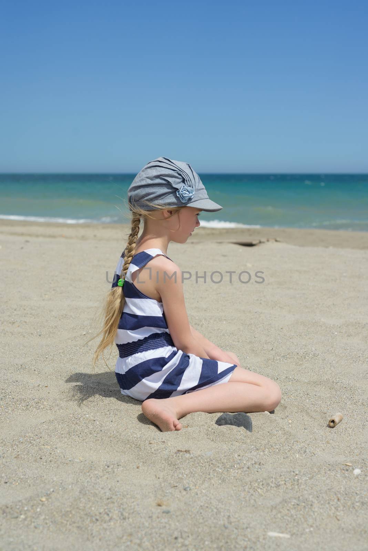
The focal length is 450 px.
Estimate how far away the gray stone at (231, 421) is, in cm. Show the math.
Edges: (216, 420), (252, 427)
Real size ≈ 17.5 cm
Apparent size = √((252 - 216)² + (427 - 420)²) = 37 px
Distance from the camera = focal length × real size / apparent size = 450 × 17.5 / 37 = 212.8 cm
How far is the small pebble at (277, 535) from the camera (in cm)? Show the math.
Edges: (267, 534), (290, 536)
Real size ≈ 7.4 cm
Apparent size = √((290 - 267)² + (536 - 534)²) = 23 px
Distance from the camera = focal length × real size / apparent size = 450 × 7.4 / 23 = 144.8 cm
